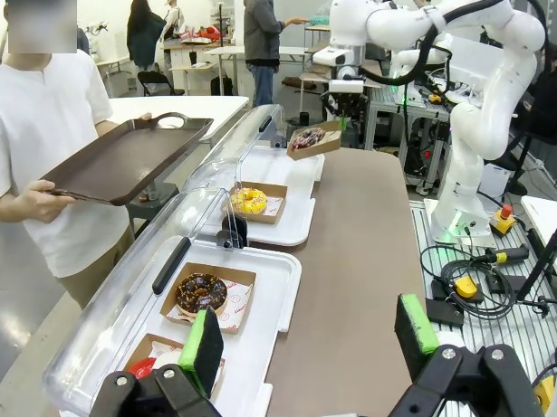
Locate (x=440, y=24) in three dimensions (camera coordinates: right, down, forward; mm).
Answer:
(330, -375, 537)

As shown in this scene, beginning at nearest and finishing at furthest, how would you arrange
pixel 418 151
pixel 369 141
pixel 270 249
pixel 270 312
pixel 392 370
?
pixel 392 370 → pixel 270 312 → pixel 270 249 → pixel 369 141 → pixel 418 151

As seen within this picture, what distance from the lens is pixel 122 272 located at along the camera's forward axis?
1.346 feet

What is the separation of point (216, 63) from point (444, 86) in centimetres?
301.1

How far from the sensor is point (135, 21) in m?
2.510

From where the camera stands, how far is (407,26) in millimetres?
566

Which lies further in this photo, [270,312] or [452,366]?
[270,312]

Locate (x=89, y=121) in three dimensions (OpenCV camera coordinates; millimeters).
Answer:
(-441, -204, 660)

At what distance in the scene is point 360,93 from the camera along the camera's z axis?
0.720 m

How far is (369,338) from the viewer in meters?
0.517

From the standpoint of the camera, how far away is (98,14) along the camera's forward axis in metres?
3.499

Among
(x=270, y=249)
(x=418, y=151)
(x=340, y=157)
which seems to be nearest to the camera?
(x=270, y=249)

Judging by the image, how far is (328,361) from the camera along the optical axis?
1.584 ft

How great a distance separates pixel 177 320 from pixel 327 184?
0.573 meters

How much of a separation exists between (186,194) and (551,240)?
757 mm

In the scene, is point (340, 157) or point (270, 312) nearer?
point (270, 312)

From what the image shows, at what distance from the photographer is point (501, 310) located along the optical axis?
66.6 centimetres

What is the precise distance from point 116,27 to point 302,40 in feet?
8.654

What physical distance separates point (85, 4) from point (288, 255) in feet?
15.657

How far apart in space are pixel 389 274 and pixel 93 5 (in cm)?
489.3

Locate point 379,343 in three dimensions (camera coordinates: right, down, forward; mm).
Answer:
(173, 229, 508)

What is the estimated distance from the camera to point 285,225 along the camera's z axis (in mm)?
752

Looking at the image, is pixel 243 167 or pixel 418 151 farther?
pixel 418 151
